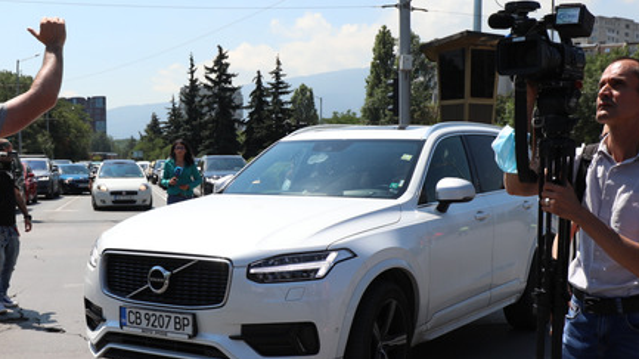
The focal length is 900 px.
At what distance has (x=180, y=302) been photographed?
5.13 meters

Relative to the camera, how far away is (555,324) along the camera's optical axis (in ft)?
10.2

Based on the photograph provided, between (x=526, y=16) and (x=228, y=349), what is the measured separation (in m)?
2.70

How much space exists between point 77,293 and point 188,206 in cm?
469

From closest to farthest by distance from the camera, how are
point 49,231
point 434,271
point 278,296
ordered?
1. point 278,296
2. point 434,271
3. point 49,231

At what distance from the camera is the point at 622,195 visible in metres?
3.20

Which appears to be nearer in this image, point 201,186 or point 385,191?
point 385,191

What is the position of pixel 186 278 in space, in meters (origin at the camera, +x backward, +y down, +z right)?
(-5.14, 0.57, -0.77)

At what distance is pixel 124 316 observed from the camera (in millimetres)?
5251

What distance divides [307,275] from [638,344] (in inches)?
88.5

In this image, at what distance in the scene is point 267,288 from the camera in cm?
496

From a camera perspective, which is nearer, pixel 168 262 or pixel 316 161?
pixel 168 262

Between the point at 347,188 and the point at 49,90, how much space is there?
3.06 meters

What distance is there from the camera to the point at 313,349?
496 cm

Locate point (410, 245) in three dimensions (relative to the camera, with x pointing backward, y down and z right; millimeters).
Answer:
(-5689, 424, 580)

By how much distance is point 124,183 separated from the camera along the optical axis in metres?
27.4

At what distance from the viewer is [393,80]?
920 inches

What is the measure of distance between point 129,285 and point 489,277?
2854 mm

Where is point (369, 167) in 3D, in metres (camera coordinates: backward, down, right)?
(-6.48, -0.08, 0.36)

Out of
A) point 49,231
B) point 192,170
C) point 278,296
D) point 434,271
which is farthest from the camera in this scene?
point 49,231

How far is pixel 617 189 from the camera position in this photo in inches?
127

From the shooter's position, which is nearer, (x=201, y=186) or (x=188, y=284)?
(x=188, y=284)

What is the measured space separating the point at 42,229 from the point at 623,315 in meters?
17.9
